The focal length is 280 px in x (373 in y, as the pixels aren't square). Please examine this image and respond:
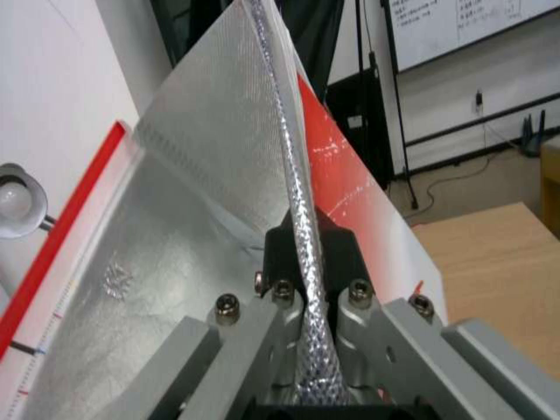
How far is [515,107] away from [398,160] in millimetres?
928

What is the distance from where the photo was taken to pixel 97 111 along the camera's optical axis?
77.2 centimetres

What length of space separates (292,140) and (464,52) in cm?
276.1

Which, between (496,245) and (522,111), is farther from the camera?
(522,111)

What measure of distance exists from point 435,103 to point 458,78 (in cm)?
21.7

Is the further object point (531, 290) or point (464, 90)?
point (464, 90)

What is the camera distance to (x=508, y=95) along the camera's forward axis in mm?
2295

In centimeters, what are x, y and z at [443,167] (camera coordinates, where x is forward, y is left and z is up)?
(256.4, -147.6, 31.2)

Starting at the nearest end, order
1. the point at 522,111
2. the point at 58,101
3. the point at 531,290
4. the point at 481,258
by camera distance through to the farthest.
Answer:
1. the point at 531,290
2. the point at 481,258
3. the point at 58,101
4. the point at 522,111

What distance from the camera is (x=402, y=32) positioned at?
203.7cm

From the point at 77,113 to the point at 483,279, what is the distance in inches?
40.07

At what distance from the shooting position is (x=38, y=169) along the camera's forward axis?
0.898 metres

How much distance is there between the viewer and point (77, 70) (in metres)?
0.747

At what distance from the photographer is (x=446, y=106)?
2.418 m

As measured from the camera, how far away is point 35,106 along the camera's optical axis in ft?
2.693

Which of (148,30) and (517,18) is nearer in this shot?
(148,30)

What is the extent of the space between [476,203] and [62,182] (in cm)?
235.4

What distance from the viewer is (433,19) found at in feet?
6.472

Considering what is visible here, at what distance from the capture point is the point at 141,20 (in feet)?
2.635

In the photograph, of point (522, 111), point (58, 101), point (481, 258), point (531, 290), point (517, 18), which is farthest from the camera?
point (522, 111)

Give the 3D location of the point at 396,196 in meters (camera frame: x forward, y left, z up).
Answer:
(2.463, -1.005, 0.106)

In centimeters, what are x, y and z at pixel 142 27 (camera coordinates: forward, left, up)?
(80.2, 40.2, 39.9)

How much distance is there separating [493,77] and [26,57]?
9.523 feet
